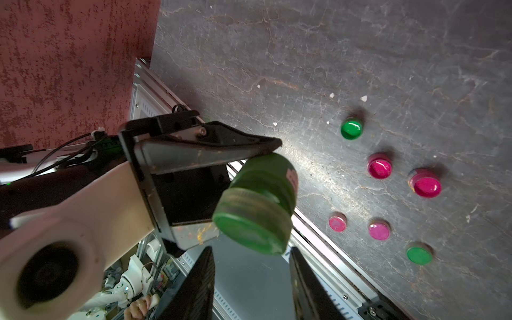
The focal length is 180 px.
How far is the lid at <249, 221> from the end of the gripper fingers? Approximately 4.0 centimeters.
